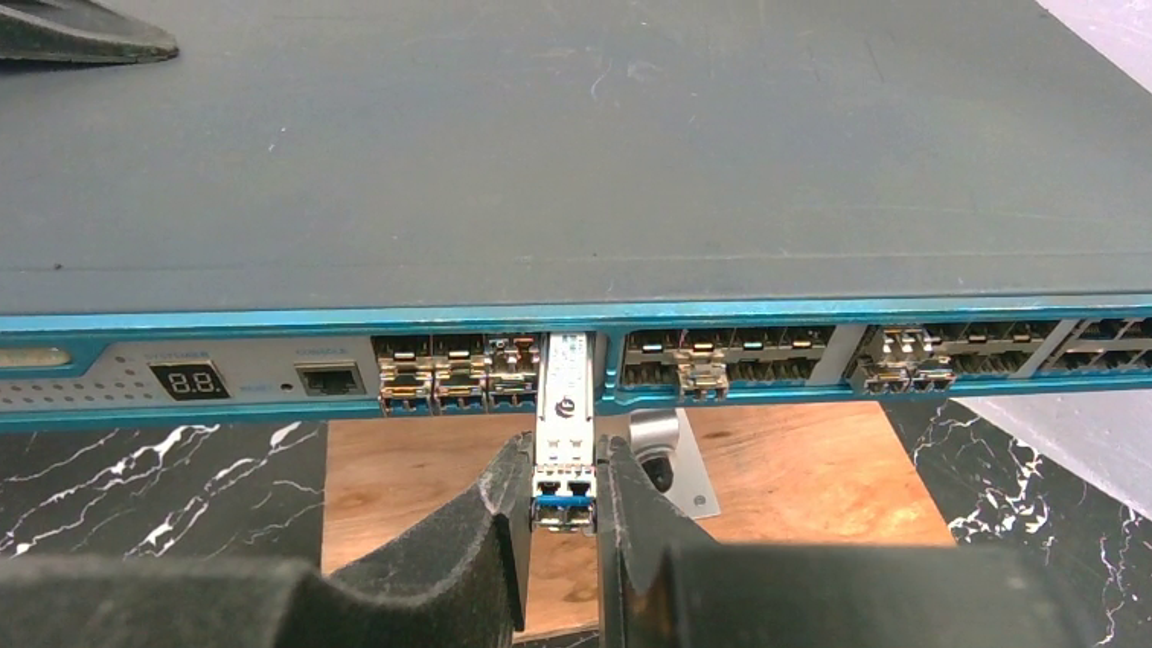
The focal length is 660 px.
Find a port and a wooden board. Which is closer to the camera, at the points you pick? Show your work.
Port: pixel (331, 380), depth ~ 18.0 cm
Wooden board: pixel (816, 481), depth ~ 49.7 cm
Compare the depths: 18.0 < 49.7
Closer: port
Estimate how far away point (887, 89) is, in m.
0.248
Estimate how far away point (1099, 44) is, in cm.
40.7
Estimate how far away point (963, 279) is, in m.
0.182
